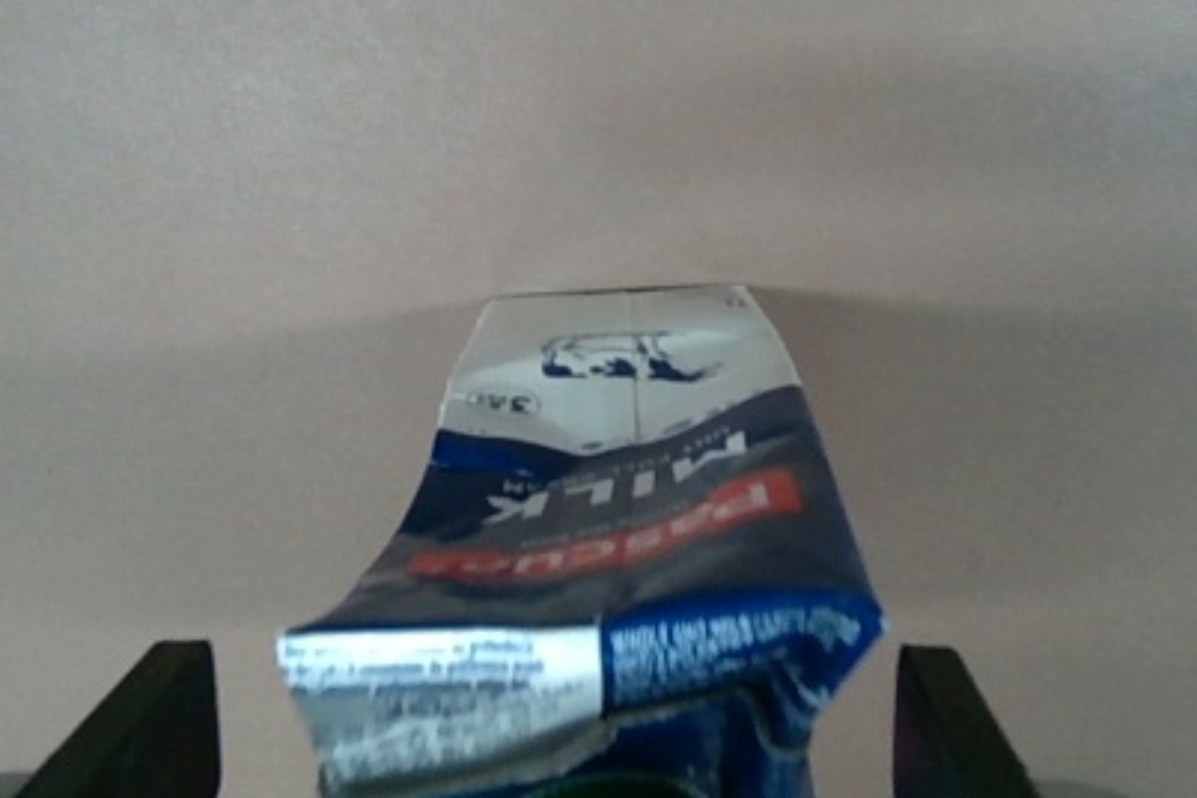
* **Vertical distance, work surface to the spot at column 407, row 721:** 19.5cm
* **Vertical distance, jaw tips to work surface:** 15.9cm
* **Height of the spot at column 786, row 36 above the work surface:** 0.0cm
